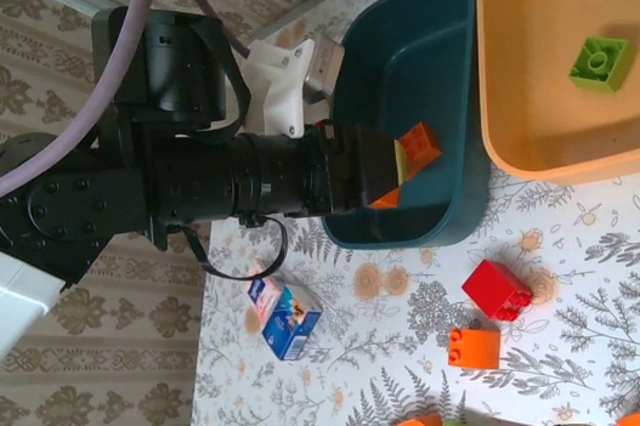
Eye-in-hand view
Going straight to the green lego at (600, 68) from the orange lego at (474, 350), does the wrist move toward the image's right or left side?

right

If the green lego at (600, 68) and the orange lego at (474, 350) are sorted by x with reverse=True, which ends up last, the orange lego at (474, 350) or the green lego at (600, 68)?

the orange lego

